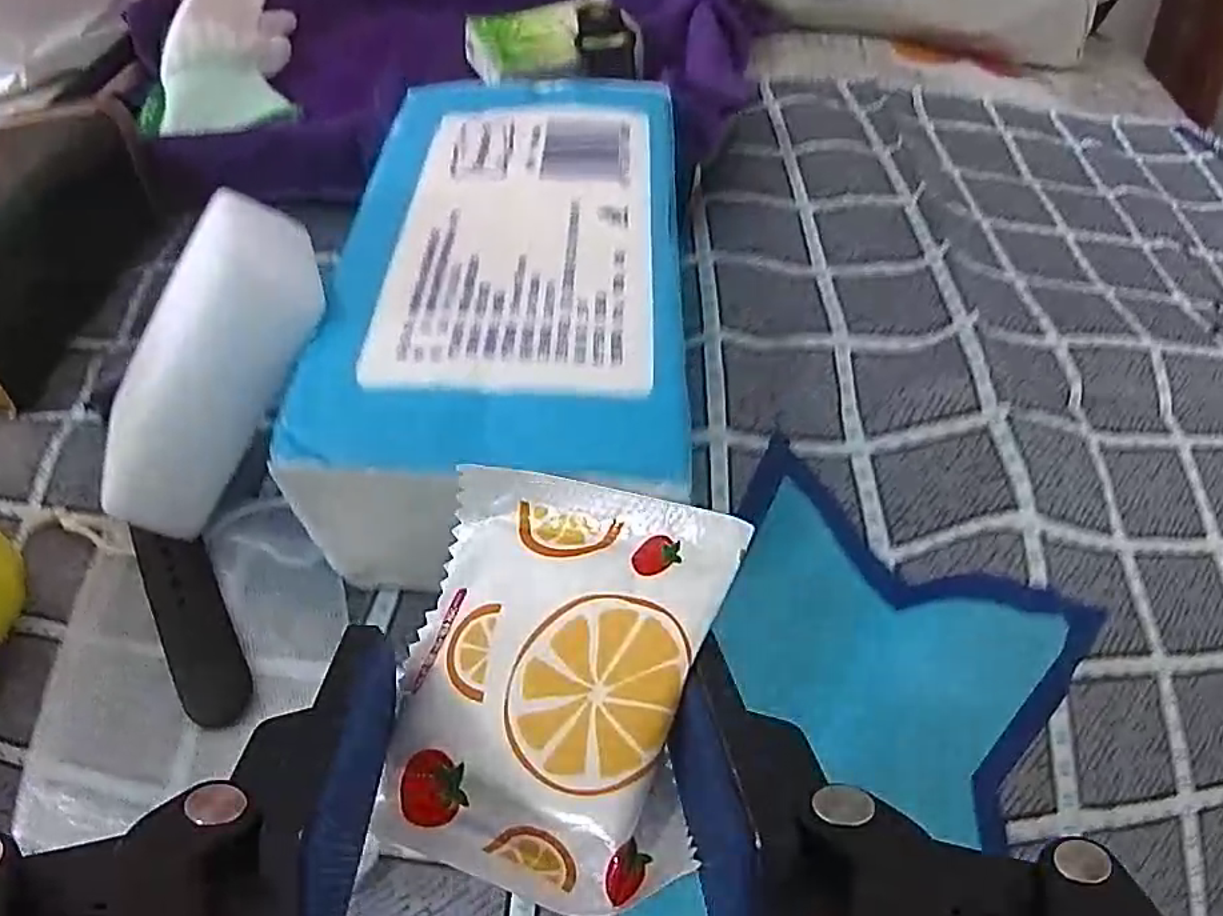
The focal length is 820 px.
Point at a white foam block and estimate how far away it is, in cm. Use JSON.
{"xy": [214, 374], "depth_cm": 18.2}
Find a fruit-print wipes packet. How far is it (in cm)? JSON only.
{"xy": [567, 694], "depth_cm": 11.0}
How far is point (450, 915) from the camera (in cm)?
15.4
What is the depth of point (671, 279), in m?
0.191
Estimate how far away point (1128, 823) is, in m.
0.143
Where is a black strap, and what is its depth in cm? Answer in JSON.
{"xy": [194, 627], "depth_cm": 19.7}
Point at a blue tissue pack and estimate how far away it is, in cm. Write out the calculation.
Position in the image: (514, 280)
Edge pixels: (309, 344), (682, 325)
Size in pixels = sqrt((682 - 309)^2 + (344 - 325)^2) = 373 px
True size ≈ 8.5 cm
Depth = focal length * true size / size in pixels = 820 * 8.5 / 373 = 18.7 cm
